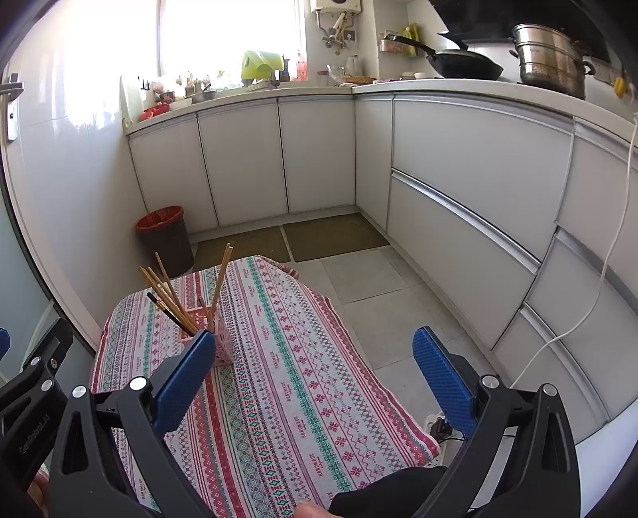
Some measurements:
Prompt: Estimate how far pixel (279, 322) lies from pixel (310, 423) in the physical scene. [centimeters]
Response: ~23.7 cm

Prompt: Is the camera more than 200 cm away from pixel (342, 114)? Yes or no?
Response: No

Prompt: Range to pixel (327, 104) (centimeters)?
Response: ~107.2 cm

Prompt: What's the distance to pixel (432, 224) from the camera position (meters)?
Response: ~0.789 m

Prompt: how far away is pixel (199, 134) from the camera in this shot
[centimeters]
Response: ~99.9 cm

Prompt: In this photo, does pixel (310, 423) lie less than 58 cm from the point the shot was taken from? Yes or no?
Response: Yes

